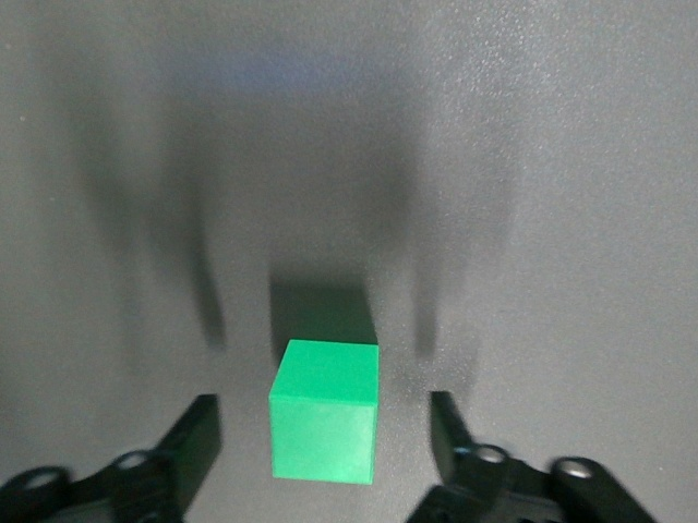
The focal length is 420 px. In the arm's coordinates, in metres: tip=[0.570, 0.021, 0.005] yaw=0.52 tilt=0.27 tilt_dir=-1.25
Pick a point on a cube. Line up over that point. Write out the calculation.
Cube: pixel (323, 410)
Spot straight below the gripper: (325, 425)
Offset right in the picture ≈ 0.002 m
Offset up in the picture ≈ 0.026 m
Picture right, in the arm's axes = (cos(yaw), sin(yaw)) = (cos(0.52), sin(0.52)) = (0.868, 0.497)
Picture up, in the arm's axes = (-sin(yaw), cos(yaw)) = (-0.497, 0.868)
Move = offset right * picture right + offset up * picture up = 0.002 * (0.868, 0.497) + 0.026 * (-0.497, 0.868) = (-0.011, 0.024) m
Target = tip + move = (0.570, 0.021) + (-0.011, 0.024) = (0.559, 0.045) m
Length of the move = sqrt((-0.011)^2 + 0.024^2) = 0.026 m
Lined up before the move (within 0.02 m)? 0.026 >= 0.02, so no
